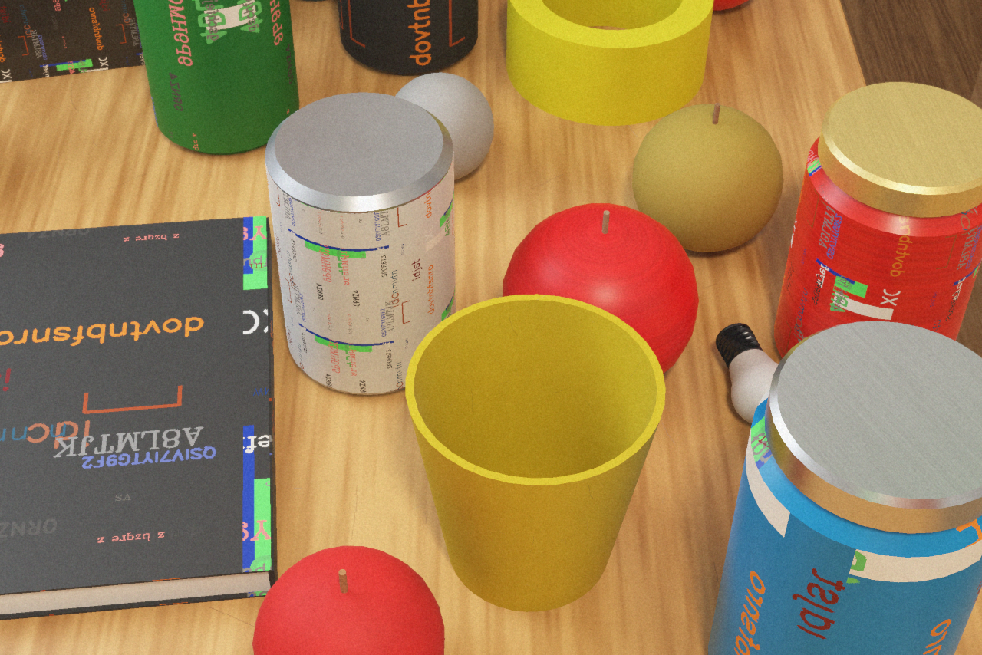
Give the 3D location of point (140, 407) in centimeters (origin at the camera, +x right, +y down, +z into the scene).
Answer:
(-14.4, 3.3, 61.6)

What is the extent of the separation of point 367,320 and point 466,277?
0.326 feet

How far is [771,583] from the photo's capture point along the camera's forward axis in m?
0.468

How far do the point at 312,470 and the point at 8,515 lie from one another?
0.119 m

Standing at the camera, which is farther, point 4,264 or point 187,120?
point 187,120

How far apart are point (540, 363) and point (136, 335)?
0.186 meters

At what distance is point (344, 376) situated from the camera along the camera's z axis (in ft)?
2.076

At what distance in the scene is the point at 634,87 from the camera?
2.506 feet

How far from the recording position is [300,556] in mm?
584

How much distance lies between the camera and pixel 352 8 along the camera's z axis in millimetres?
786

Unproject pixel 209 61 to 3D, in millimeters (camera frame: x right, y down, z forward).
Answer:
(-133, -126, 713)

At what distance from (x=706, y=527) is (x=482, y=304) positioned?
5.17 inches

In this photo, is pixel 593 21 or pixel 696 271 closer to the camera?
pixel 696 271

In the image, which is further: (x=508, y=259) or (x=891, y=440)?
(x=508, y=259)

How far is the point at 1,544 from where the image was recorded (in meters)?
0.567

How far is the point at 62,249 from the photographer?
68.4 centimetres

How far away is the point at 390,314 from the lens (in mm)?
608
